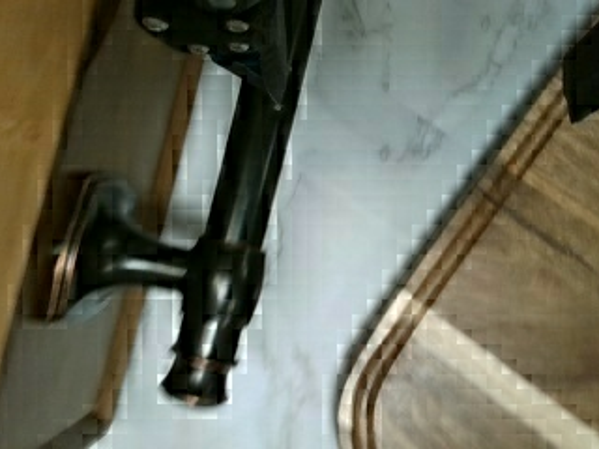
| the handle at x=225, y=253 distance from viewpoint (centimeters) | 20 |
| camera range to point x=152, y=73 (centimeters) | 23 |
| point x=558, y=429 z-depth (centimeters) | 26 |
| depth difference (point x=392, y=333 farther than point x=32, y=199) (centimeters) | 10 |
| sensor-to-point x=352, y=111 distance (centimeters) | 28 |
